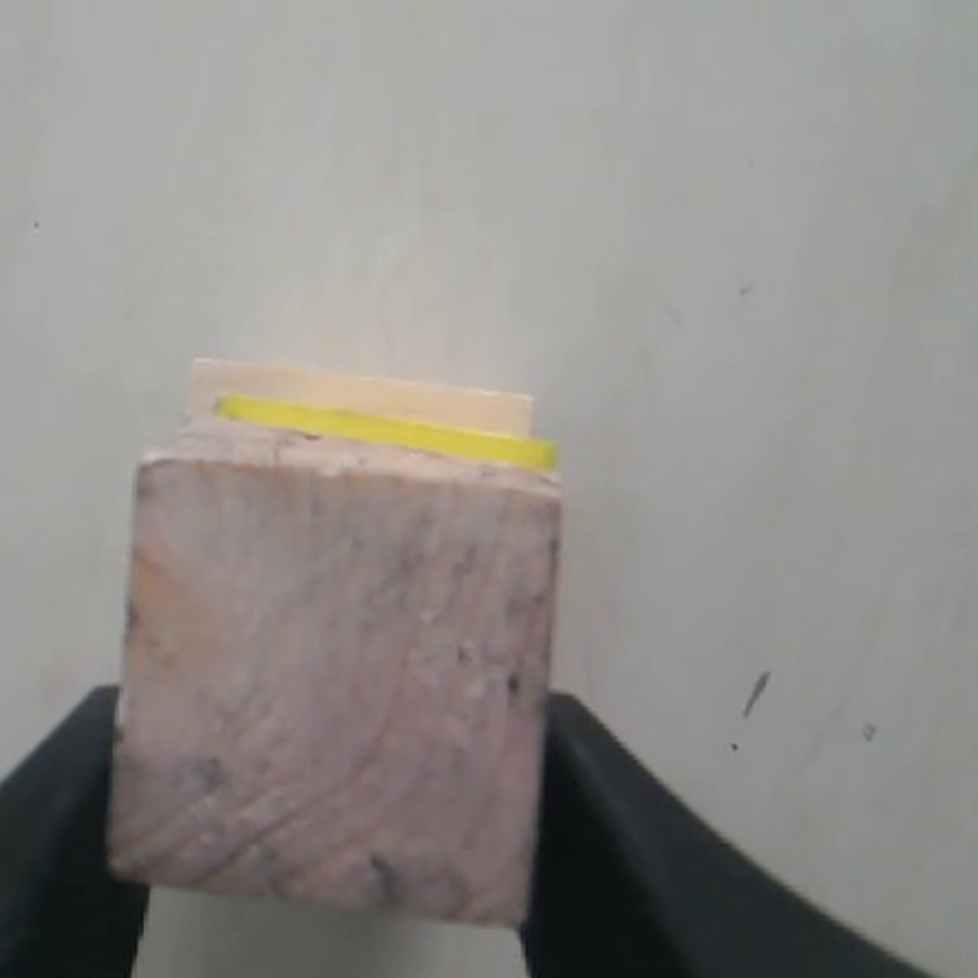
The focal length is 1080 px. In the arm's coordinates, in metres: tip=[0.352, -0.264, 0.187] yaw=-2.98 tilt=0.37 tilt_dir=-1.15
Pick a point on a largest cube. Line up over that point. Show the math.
Largest cube: pixel (338, 639)
Spot straight below the gripper: (346, 770)
Gap right in the image ≈ 0.002 m
Gap up in the image ≈ 0.018 m
Image right, in the arm's axes = (cos(yaw), sin(yaw)) = (cos(-2.98), sin(-2.98)) = (-0.987, -0.161)
Image up, in the arm's axes = (-sin(yaw), cos(yaw)) = (0.161, -0.987)
Move = gap right × image right + gap up × image up = 0.002 × (-0.987, -0.161) + 0.018 × (0.161, -0.987) = (0.001, -0.018) m
Goal = tip + move = (0.352, -0.264) + (0.001, -0.018) = (0.353, -0.282) m
Distance to move = √(0.001² + (-0.018)²) = 0.018 m
Lined up before the move (within 0.02 m)? 0.018 < 0.02, so yes
